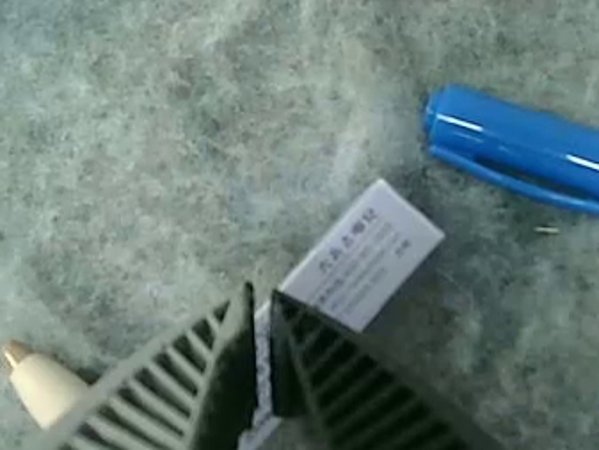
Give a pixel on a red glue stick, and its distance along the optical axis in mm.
not visible
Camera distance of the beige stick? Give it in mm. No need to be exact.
~165mm
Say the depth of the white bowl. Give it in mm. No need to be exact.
not in view
